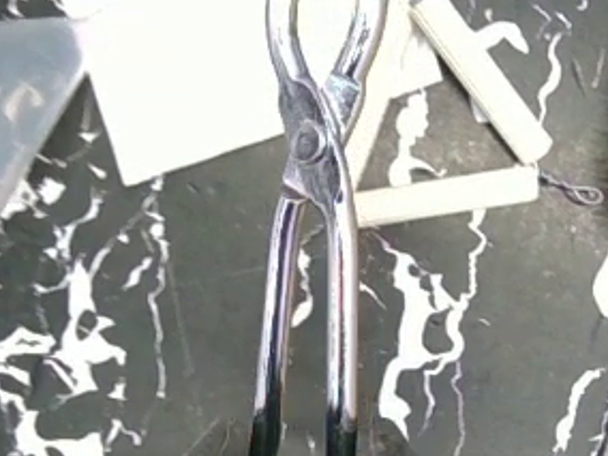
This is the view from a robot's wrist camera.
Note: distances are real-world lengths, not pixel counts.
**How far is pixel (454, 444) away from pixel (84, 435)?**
I'd say 11.4 cm.

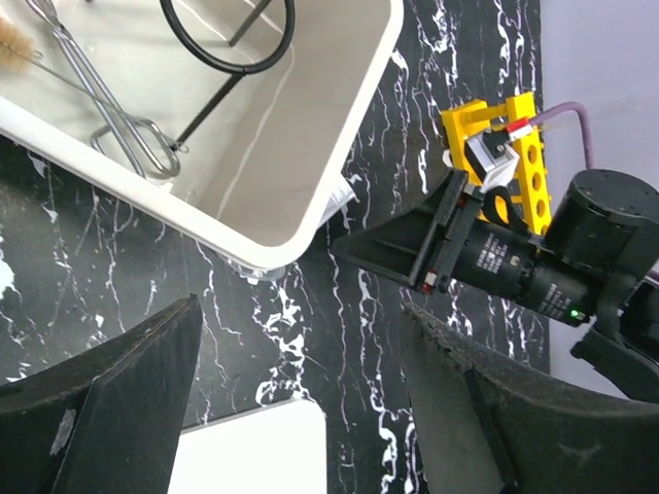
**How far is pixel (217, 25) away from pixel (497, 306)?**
I'd say 51.1 cm.

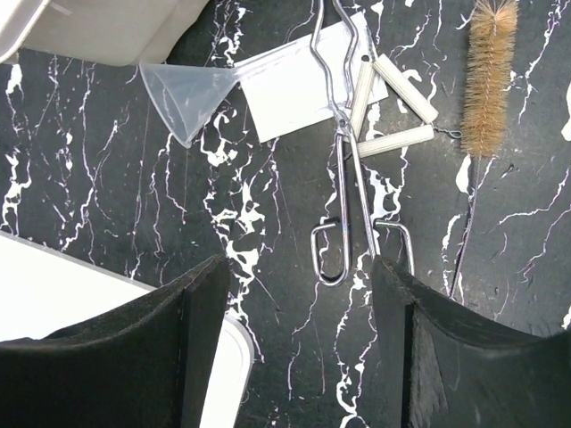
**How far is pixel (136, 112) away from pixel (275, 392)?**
I'd say 25.4 cm.

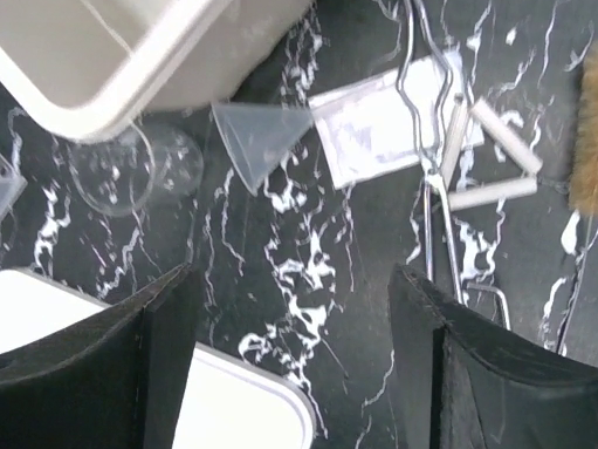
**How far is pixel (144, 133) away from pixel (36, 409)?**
I'd say 32.8 cm.

